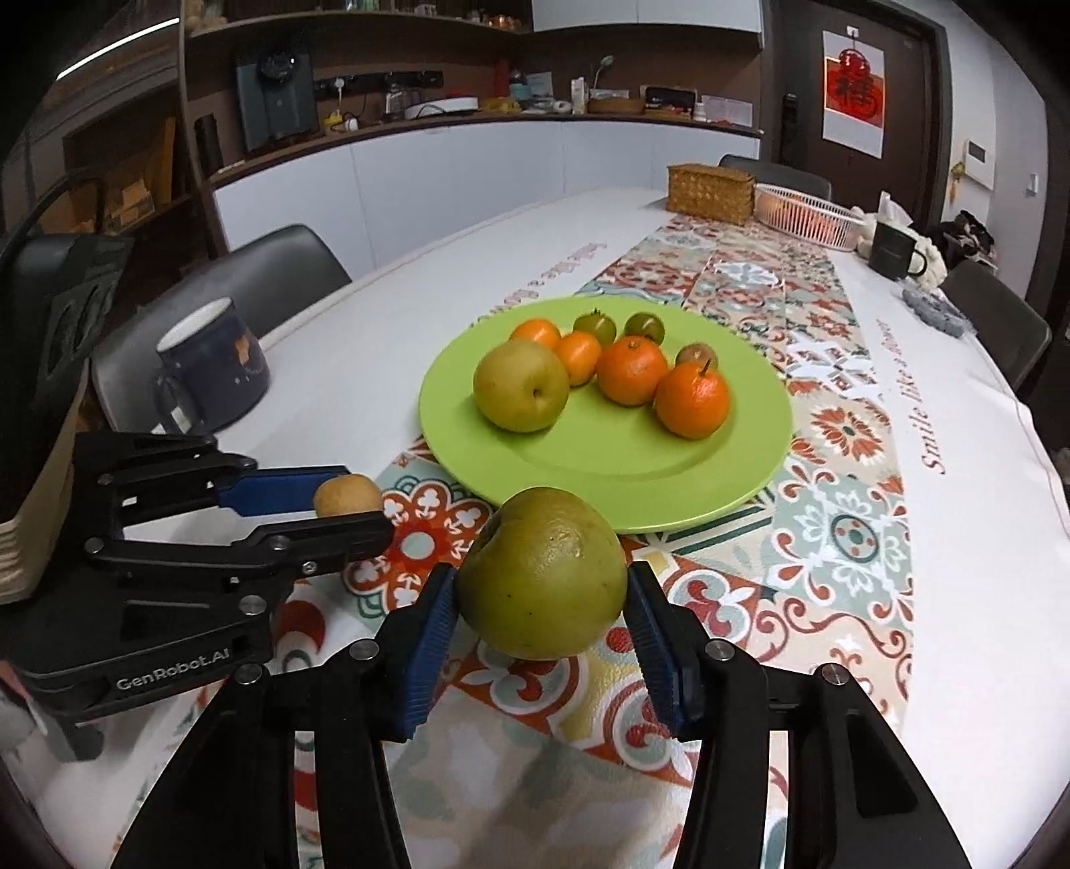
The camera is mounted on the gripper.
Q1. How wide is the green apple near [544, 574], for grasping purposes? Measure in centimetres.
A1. ~4.3 cm.

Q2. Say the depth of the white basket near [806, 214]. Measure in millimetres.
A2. ~540 mm.

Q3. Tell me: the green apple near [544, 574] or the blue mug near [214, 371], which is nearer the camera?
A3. The green apple.

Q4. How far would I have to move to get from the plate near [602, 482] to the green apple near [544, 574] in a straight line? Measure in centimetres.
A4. ~10.0 cm.

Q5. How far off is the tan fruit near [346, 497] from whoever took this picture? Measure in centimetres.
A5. ~14.0 cm.

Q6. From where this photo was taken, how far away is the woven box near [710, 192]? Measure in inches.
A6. ~23.5 in.

